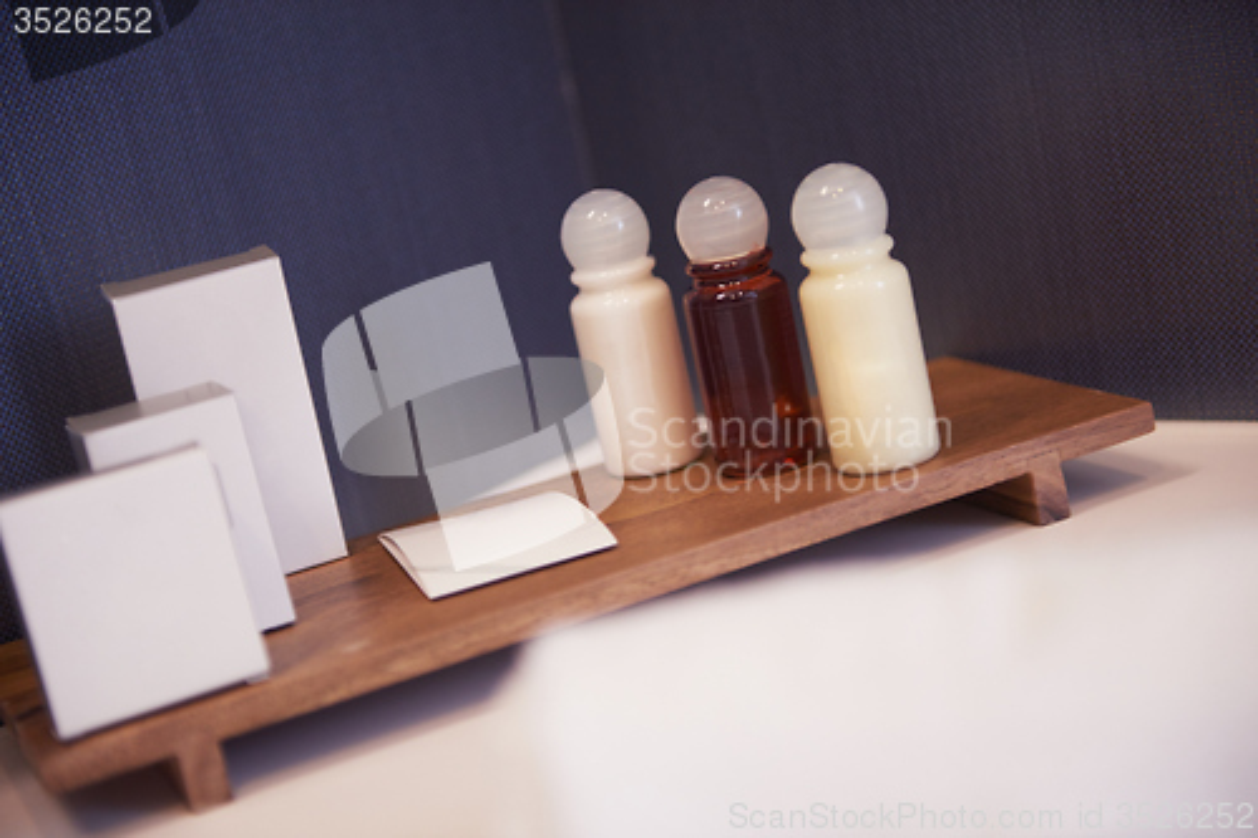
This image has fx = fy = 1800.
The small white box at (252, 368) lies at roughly 51 cm from the camera.
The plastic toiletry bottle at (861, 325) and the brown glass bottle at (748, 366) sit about 4 cm from each other.
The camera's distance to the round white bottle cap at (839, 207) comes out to 48 cm.
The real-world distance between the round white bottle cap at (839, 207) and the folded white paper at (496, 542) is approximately 13 cm.
